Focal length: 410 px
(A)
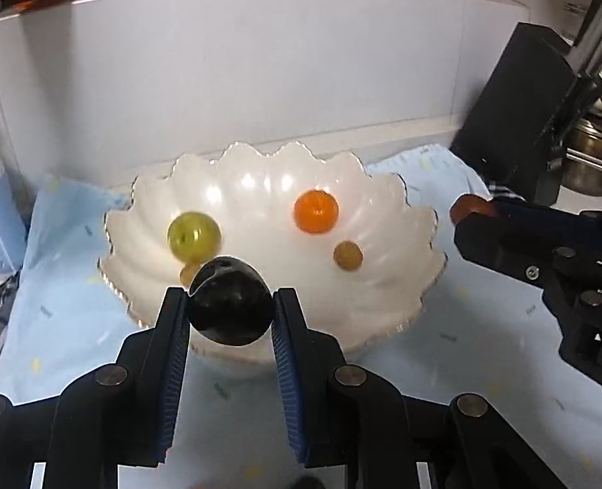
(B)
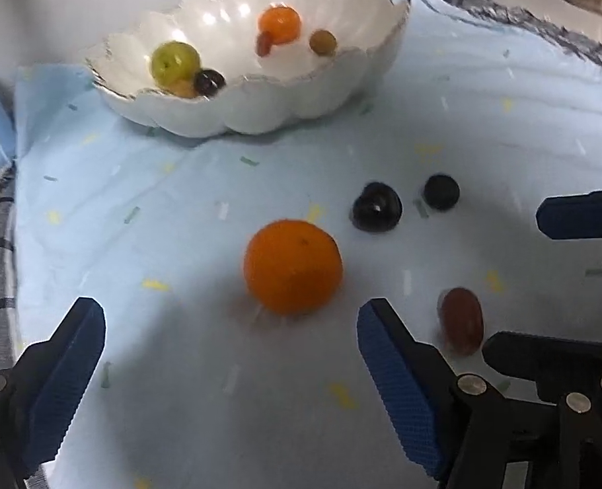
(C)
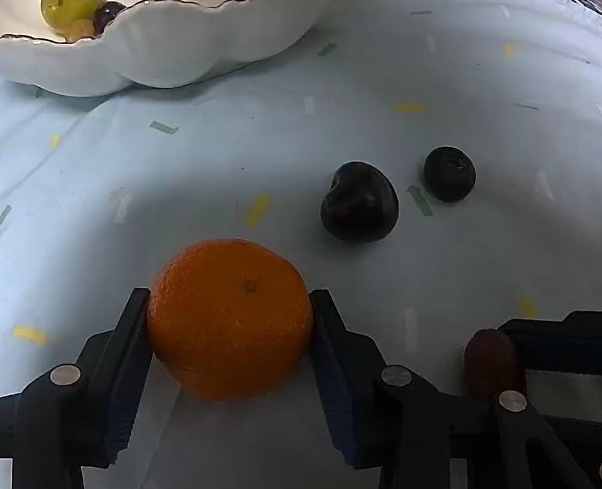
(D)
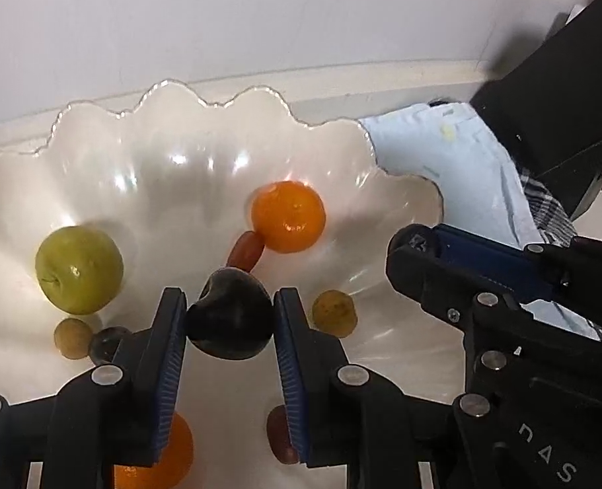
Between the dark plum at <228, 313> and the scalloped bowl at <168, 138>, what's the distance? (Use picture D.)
Roughly 165mm.

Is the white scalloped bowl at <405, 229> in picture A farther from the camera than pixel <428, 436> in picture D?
Yes.

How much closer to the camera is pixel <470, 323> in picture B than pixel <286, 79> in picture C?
27mm.

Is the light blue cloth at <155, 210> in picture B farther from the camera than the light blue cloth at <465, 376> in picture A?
No.

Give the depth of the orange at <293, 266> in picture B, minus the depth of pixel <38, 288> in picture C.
43mm.

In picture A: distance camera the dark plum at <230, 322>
Roughly 114mm.

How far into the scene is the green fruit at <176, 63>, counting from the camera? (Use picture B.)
Roughly 322mm.

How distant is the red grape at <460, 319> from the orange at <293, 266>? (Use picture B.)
Roughly 79mm.

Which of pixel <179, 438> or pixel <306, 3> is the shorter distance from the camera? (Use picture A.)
Pixel <179, 438>.

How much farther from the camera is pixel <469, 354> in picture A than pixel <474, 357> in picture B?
144mm.

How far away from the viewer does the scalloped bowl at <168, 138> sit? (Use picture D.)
Roughly 240mm.

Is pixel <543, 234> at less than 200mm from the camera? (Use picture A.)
Yes.

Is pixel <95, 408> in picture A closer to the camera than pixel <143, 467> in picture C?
Yes.

